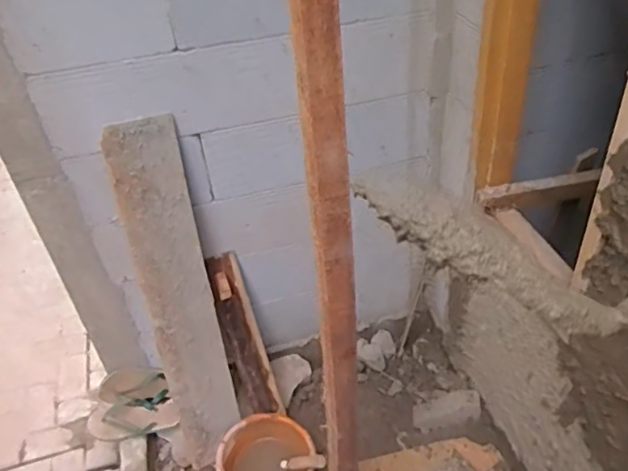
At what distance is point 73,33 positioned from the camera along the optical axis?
47.09 inches

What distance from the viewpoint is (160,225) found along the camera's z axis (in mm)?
1408

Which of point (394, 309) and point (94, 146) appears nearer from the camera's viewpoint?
point (94, 146)

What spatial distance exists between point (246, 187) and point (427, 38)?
59.7cm

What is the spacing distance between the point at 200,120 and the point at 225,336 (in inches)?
23.98

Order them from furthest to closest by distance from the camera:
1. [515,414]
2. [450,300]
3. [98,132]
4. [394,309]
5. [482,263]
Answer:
[394,309]
[450,300]
[515,414]
[98,132]
[482,263]

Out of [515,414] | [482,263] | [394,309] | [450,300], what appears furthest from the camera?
[394,309]

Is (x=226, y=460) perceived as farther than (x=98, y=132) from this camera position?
Yes

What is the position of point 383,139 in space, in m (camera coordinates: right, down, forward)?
(0.188, -0.260, 1.552)

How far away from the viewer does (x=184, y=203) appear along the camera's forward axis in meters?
1.418

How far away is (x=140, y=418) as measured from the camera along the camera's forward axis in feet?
5.744

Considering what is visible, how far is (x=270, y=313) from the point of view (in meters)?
1.833

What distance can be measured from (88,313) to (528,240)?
1162mm

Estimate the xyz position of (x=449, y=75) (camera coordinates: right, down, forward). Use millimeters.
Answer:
(352, -415, 1487)

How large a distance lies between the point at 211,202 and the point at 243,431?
2.116ft

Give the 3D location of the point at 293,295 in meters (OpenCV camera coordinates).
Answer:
(-0.064, 0.191, 1.838)

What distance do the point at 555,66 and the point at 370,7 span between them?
0.629m

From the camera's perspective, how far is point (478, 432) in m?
1.715

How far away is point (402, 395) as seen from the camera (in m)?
1.866

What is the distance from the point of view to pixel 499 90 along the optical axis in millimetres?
1273

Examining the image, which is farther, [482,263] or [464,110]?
[464,110]

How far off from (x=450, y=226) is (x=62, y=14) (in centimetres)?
114.0

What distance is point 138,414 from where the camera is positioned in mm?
1749
